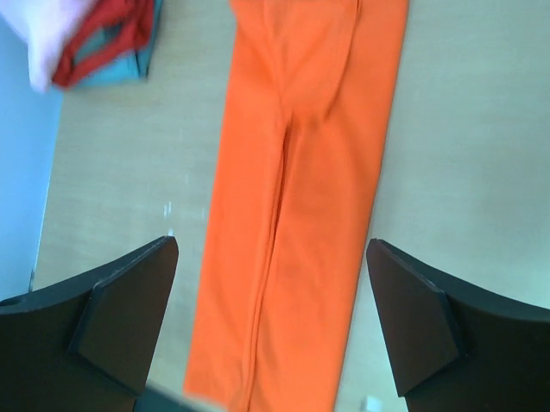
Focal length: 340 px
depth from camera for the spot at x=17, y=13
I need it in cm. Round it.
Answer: 48 cm
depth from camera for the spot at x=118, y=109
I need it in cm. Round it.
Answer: 57 cm
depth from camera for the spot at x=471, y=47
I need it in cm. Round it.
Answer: 33 cm
